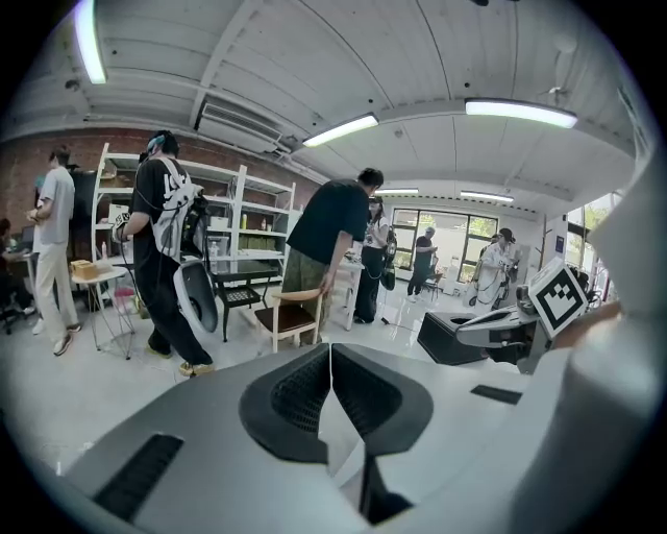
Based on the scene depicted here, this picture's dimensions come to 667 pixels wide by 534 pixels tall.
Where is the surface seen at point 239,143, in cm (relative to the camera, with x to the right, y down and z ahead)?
(-157.3, -217.1, 202.6)

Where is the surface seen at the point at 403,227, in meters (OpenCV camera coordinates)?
(2.466, -1.435, 4.962)

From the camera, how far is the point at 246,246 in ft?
8.005

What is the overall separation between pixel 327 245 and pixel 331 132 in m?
1.790

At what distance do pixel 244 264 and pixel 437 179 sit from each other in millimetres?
3814

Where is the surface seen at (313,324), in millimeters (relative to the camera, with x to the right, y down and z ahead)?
(-134, 406, 1122)

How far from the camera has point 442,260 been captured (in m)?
4.365

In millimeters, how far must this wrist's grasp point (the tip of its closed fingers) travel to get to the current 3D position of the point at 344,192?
1047

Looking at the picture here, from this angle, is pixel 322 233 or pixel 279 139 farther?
pixel 279 139

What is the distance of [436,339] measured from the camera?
0.327m

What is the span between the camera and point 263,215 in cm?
279.7

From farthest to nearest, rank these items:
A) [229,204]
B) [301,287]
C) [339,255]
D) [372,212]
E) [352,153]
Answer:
[352,153] → [229,204] → [372,212] → [301,287] → [339,255]

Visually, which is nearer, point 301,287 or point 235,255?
point 301,287

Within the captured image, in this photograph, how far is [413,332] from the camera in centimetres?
185.8

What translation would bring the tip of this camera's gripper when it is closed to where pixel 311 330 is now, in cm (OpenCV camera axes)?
(-16.6, 41.9, 107.2)

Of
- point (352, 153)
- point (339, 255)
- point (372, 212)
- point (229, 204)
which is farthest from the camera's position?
point (352, 153)

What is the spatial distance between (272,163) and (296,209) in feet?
3.688

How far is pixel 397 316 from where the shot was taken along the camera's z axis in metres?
2.290

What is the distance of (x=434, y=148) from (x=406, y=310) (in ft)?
9.341

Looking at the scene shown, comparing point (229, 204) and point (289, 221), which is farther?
point (289, 221)

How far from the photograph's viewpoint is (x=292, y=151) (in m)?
2.574

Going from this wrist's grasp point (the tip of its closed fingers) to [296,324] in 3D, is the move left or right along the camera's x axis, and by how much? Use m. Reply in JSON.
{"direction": "left", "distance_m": 0.250}

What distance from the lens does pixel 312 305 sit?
1.186 metres

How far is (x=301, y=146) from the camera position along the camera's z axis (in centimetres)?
243.7

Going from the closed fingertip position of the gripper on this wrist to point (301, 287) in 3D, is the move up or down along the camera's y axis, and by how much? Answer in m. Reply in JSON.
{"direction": "down", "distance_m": 0.078}

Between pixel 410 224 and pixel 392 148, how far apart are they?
3028mm

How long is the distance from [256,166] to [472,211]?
5.805 metres
